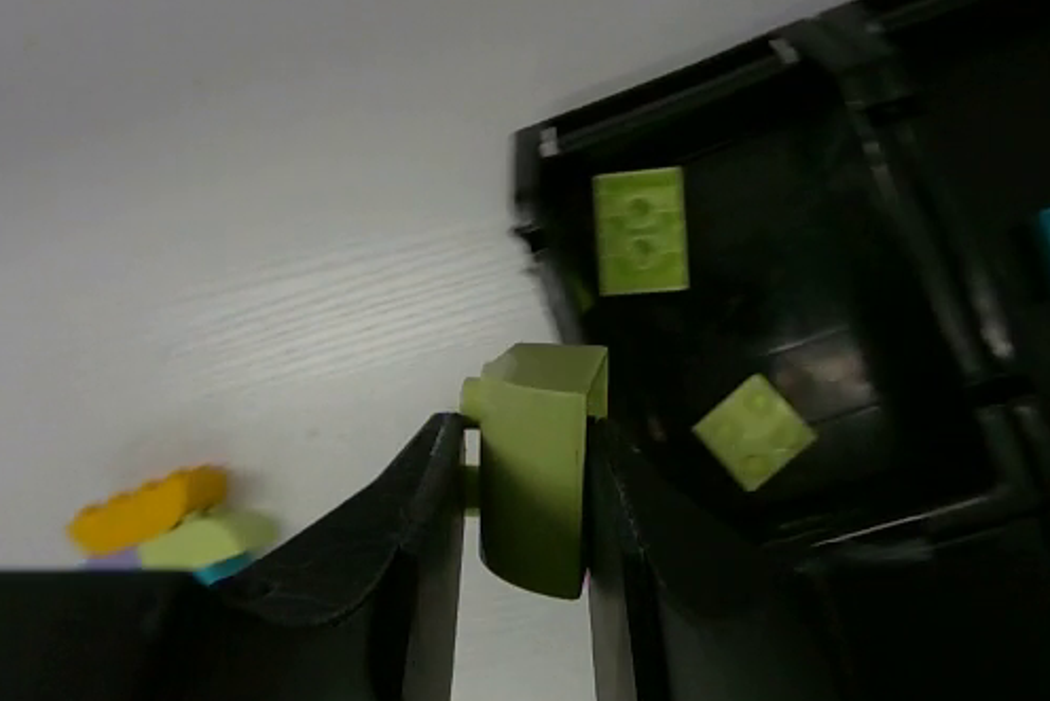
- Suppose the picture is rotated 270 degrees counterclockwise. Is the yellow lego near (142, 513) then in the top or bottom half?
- top
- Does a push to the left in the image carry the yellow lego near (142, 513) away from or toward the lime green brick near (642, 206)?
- away from
